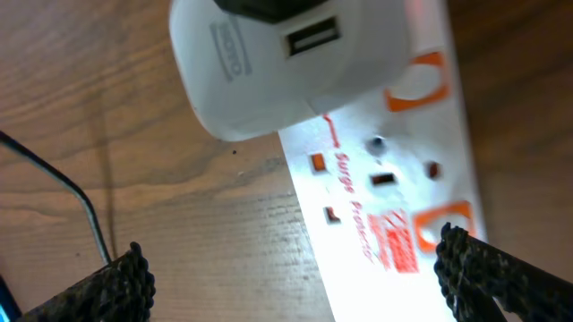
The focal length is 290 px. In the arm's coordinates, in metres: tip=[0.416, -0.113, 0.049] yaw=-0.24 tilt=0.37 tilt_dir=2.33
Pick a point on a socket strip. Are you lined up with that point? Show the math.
Socket strip: pixel (379, 155)
Where the gripper would land: (305, 227)
Offset right in the image ≈ 0.027 m
Offset up in the image ≈ 0.033 m
Image right, in the arm's axes = (cos(yaw), sin(yaw)) = (cos(-0.24), sin(-0.24)) = (0.971, -0.238)
Image up, in the arm's axes = (-sin(yaw), cos(yaw)) = (0.238, 0.971)
Move = offset right * image right + offset up * image up = 0.027 * (0.971, -0.238) + 0.033 * (0.238, 0.971) = (0.034, 0.026) m
Target = tip + move = (0.416, -0.113) + (0.034, 0.026) = (0.450, -0.087) m
Distance to move = sqrt(0.034^2 + 0.026^2) = 0.043 m
Lined up (within 0.02 m)? 0.043 >= 0.02, so no
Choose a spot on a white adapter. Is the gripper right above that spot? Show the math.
White adapter: pixel (271, 74)
Where the gripper would land: (305, 227)
Offset right in the image ≈ -0.001 m
Offset up in the image ≈ 0.059 m
Image right, in the arm's axes = (cos(yaw), sin(yaw)) = (cos(-0.24), sin(-0.24)) = (0.971, -0.238)
Image up, in the arm's axes = (-sin(yaw), cos(yaw)) = (0.238, 0.971)
Move = offset right * image right + offset up * image up = -0.001 * (0.971, -0.238) + 0.059 * (0.238, 0.971) = (0.013, 0.058) m
Target = tip + move = (0.416, -0.113) + (0.013, 0.058) = (0.429, -0.055) m
Distance to move = sqrt(0.013^2 + 0.058^2) = 0.059 m
Lined up (within 0.02 m)? 0.059 >= 0.02, so no
